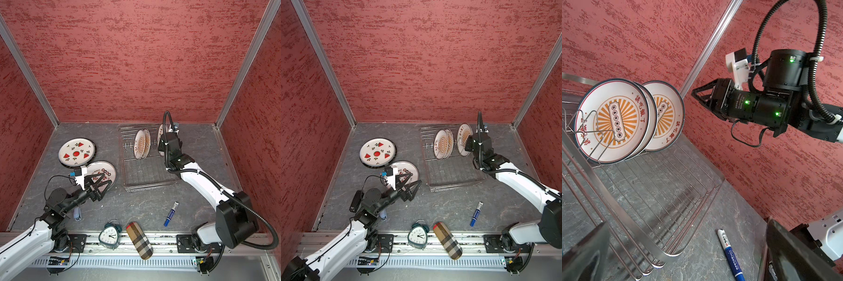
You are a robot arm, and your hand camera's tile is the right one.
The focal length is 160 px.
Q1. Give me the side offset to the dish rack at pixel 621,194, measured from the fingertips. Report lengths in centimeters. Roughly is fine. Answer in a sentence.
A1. The off-center distance of the dish rack at pixel 621,194 from the gripper centerline is 14 centimeters left.

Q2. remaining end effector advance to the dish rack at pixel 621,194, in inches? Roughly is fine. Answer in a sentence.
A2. Only counting the approach direction, the dish rack at pixel 621,194 is forward of the fingertip plane by 8 inches.

